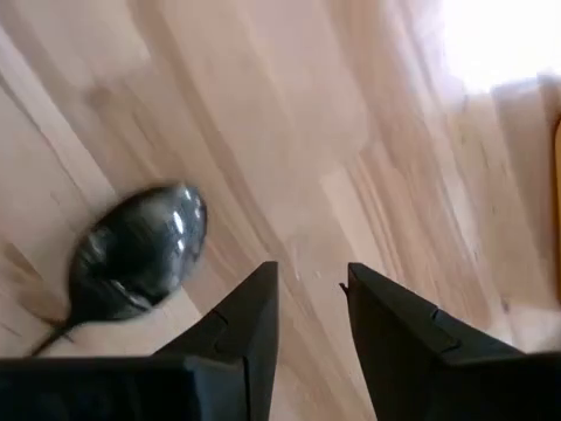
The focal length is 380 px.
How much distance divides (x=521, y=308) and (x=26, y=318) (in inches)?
12.45

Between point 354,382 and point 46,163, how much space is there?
0.670ft

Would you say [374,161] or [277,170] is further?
[374,161]

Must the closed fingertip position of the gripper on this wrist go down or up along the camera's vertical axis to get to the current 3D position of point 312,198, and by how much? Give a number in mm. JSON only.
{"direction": "up", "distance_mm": 25}

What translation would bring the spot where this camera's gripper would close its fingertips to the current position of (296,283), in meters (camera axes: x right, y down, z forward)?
(-0.002, 0.021, 0.096)

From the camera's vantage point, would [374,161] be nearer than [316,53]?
No

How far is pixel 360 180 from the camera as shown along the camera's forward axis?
211 mm

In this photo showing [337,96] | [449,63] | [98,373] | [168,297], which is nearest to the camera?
[98,373]

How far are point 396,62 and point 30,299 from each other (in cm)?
21.3

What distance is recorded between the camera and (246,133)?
0.18 metres

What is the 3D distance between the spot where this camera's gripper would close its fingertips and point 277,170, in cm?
9.2

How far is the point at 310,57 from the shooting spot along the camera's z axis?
7.42 inches

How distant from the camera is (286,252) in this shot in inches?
7.89

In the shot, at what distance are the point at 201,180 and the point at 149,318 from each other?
0.07 meters

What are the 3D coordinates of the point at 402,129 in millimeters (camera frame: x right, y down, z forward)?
(70, -47, 216)

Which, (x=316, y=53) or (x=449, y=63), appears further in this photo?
(x=449, y=63)

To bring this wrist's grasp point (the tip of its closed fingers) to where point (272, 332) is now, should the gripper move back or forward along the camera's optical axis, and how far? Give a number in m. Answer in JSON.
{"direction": "back", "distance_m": 0.023}

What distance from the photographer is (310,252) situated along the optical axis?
206 mm

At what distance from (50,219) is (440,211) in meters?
0.21

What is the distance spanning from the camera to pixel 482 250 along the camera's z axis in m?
0.26

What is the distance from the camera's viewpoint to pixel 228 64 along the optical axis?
174 millimetres

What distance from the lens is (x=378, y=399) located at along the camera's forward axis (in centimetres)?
8.2

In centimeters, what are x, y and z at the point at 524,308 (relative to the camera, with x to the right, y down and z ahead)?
(18.5, 7.4, 28.4)

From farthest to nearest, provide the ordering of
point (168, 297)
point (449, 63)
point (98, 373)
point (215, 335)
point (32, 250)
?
point (449, 63)
point (168, 297)
point (32, 250)
point (215, 335)
point (98, 373)

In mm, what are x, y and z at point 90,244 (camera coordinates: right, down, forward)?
(-79, 14, 158)

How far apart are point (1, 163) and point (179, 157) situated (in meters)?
0.07

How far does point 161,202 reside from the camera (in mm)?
164
